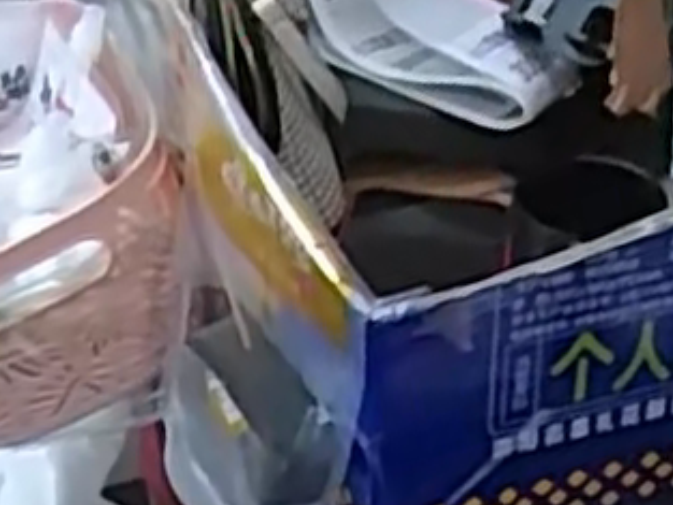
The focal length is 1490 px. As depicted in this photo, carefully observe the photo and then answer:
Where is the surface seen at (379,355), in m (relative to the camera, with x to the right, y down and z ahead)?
(0.014, 0.035, 0.511)

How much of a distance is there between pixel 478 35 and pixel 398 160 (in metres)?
0.084

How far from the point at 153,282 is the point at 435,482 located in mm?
153

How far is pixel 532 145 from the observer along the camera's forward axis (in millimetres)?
761

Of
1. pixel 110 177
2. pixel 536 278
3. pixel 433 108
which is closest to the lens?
pixel 536 278

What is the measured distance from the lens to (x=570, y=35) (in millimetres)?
759

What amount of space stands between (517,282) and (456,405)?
0.169ft

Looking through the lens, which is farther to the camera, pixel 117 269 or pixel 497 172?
pixel 497 172

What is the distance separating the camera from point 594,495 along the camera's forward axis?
0.575 metres

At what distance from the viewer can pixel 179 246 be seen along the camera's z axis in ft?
2.029

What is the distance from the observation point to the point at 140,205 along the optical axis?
60.5 centimetres

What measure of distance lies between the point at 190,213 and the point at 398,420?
136mm

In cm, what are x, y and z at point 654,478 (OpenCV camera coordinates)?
(11.8, 8.4, 58.4)

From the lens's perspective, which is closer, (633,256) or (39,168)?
(633,256)

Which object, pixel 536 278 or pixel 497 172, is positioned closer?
pixel 536 278

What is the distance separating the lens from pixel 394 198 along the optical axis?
0.776m

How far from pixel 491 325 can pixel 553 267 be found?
0.028 m

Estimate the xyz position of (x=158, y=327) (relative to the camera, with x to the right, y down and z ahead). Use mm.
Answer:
(-77, 32, 639)

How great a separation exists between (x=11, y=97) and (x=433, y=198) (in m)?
0.229

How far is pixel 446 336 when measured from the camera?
51.0 centimetres

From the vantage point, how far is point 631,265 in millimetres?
519

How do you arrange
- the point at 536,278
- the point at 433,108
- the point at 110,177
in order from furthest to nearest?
the point at 433,108
the point at 110,177
the point at 536,278

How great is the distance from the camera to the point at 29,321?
1.979 feet
